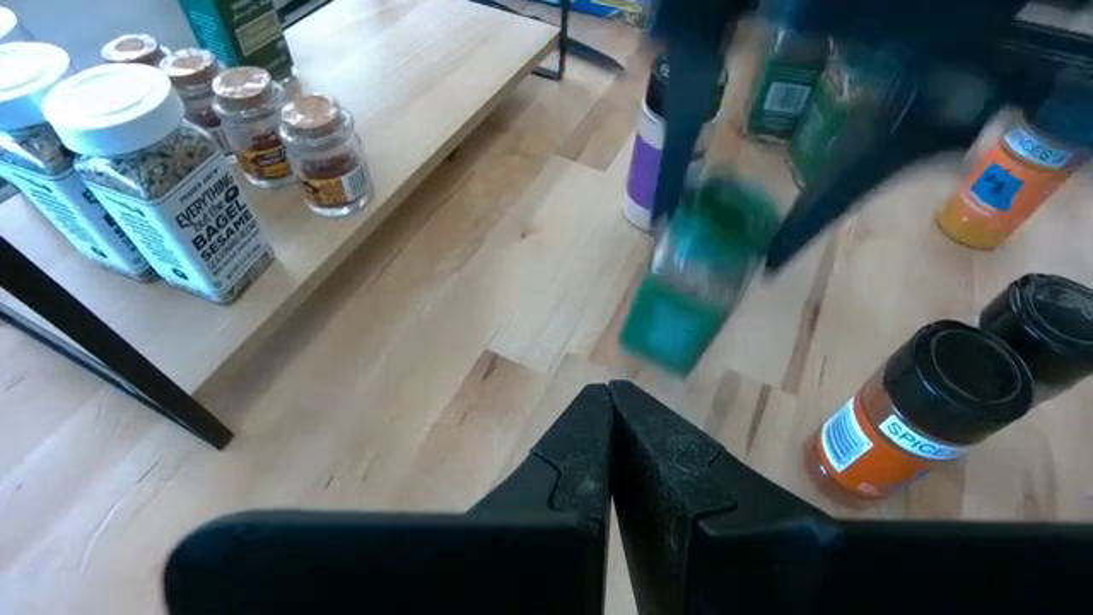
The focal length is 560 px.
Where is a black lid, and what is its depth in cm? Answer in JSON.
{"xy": [958, 381], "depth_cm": 20.5}
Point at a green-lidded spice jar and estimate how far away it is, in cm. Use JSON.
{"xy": [711, 245], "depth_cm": 21.2}
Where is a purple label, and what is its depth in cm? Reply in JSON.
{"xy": [646, 154], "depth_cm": 34.8}
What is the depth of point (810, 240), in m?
0.205
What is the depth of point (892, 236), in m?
0.400
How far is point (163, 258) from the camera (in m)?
0.264
